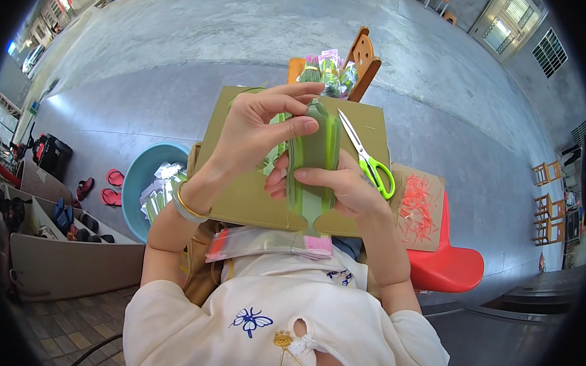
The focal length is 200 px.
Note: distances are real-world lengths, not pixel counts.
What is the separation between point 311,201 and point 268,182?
56mm

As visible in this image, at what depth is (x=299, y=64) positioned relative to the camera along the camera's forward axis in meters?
0.81

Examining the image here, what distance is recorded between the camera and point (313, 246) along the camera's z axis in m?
0.36

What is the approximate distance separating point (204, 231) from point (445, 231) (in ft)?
2.73

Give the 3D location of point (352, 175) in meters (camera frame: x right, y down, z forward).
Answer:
(0.062, -0.008, 0.206)

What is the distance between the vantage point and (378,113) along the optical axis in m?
0.49

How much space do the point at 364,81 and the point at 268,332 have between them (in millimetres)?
748

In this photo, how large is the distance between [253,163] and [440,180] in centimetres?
76.5

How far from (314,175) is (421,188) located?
612mm

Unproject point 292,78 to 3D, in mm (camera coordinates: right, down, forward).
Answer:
(-1, -449, 787)

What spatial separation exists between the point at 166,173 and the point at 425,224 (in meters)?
0.95

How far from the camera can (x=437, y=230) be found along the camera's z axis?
603 mm

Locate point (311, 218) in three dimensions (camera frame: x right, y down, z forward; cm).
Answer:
(2.2, 4.2, 23.5)

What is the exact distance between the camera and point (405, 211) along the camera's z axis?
1.999 ft

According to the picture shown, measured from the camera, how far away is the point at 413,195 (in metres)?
0.62

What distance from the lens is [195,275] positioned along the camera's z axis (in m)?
0.34

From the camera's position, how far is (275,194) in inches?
9.60

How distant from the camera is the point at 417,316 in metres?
0.19
